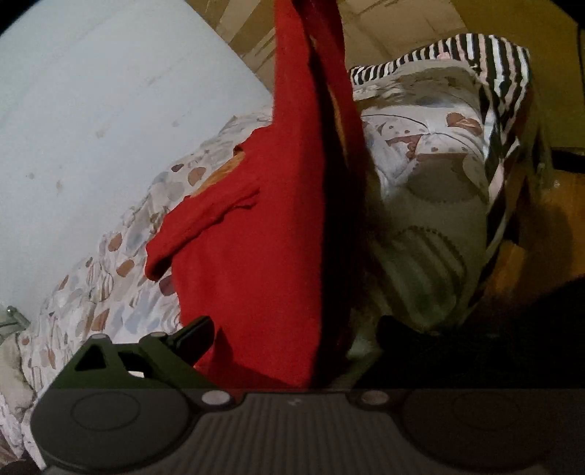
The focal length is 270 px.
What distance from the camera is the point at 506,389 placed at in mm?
50

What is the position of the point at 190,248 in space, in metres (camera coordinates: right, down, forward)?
(-0.138, -0.007, 0.337)

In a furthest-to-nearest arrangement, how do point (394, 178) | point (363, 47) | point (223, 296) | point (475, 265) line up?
point (363, 47)
point (223, 296)
point (394, 178)
point (475, 265)

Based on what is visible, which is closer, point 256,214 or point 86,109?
point 256,214

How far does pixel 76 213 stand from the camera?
47.63 inches

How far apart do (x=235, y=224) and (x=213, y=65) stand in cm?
159.9

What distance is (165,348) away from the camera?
85mm

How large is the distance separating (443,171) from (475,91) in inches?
7.27

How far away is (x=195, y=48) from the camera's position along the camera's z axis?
1245mm

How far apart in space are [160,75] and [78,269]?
1.256m

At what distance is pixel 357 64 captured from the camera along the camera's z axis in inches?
35.78

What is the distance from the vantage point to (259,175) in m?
0.328

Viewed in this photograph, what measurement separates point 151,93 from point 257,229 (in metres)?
1.571

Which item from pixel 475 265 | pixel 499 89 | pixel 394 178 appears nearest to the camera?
pixel 475 265

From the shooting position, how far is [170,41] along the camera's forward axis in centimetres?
116.0

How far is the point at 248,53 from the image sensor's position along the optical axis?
1296mm

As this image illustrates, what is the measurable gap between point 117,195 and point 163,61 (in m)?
0.867

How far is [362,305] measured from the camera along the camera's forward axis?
15.2 centimetres

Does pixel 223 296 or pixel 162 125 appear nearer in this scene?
pixel 223 296

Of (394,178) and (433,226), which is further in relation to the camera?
(394,178)

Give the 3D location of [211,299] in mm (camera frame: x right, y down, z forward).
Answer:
(-73, 40, 227)

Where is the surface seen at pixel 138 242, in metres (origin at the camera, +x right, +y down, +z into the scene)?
(-0.398, -0.029, 0.606)

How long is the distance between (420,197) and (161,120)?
1618 mm
